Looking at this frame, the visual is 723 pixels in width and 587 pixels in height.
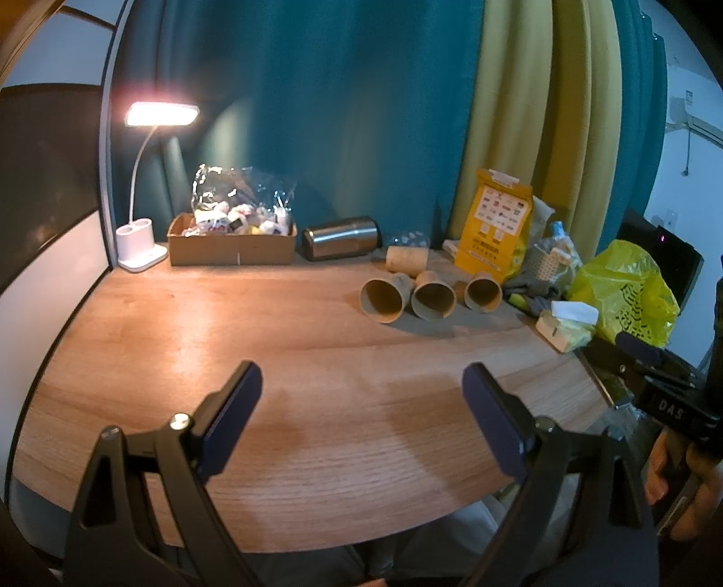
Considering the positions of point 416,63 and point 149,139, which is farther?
point 416,63

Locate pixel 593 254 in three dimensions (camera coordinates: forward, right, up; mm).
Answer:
(715, 833, 136)

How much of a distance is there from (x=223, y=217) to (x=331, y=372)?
0.34 metres

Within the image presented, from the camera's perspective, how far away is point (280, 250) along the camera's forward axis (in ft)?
1.70

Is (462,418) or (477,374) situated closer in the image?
(477,374)

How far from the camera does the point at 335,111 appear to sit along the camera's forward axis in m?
0.49

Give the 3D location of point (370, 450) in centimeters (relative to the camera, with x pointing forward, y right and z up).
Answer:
(24.5, 1.1, -15.7)

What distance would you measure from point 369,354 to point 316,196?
400mm

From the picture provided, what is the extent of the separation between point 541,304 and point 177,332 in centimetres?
66.2

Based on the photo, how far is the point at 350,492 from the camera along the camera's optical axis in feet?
0.66

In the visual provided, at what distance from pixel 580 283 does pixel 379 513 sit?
1.885 feet

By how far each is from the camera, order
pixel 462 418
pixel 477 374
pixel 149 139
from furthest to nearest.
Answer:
pixel 149 139 > pixel 462 418 > pixel 477 374

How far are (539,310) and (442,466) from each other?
419mm

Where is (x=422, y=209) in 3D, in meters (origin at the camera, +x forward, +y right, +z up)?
(0.691, 0.165, 0.217)

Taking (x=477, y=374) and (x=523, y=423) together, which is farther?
(x=477, y=374)

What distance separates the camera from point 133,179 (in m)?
0.38

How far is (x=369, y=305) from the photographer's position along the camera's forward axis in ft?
1.49

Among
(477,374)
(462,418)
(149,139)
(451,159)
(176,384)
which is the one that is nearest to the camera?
(477,374)

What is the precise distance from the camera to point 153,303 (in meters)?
0.35

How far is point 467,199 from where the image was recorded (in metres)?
0.70

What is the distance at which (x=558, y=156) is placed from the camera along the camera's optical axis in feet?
1.95

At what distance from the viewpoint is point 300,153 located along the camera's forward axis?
52.9 cm

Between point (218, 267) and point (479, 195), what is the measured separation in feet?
1.98
